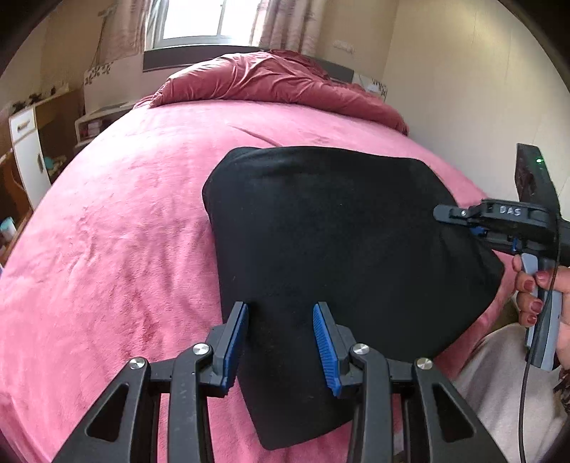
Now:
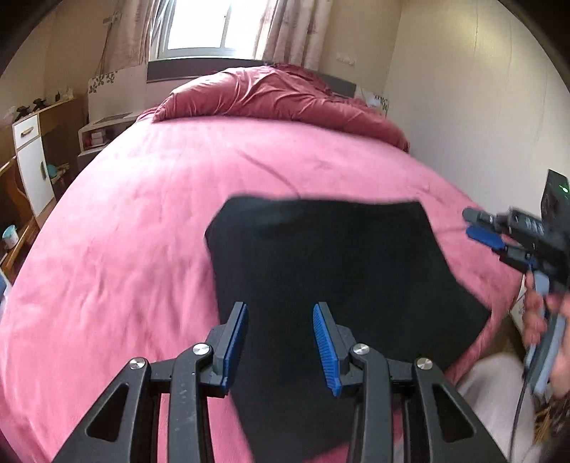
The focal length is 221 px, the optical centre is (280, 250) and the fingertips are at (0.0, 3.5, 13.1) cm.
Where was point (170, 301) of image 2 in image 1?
[163, 260]
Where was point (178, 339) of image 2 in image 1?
[169, 296]
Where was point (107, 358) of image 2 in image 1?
[91, 323]
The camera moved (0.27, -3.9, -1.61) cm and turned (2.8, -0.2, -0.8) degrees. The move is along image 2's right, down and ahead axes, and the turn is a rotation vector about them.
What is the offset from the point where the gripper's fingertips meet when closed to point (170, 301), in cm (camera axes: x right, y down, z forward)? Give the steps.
Same point in image 1: (163, 260)
Lens distortion: too large to triangulate
Depth ≈ 21.9 cm
Right of the camera ≈ -12.2 cm
Down from the camera ≈ 5.6 cm
From the fingertips = (right, down, depth) − fingertips = (-12.2, 5.6, 21.9) − (0.0, 3.5, 13.1) = (-12.2, 2.1, 8.8) cm
Would closing now pinch that exact spot? no
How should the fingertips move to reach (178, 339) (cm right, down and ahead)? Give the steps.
Same point in image 1: (169, 296)
Lens distortion: too large to triangulate
Depth ≈ 19.2 cm
Right of the camera ≈ -10.2 cm
Down from the camera ≈ 8.9 cm
From the fingertips = (right, down, depth) − fingertips = (-10.2, 8.9, 19.2) − (0.0, 3.5, 13.1) = (-10.2, 5.4, 6.1) cm
Would closing now pinch that exact spot? no
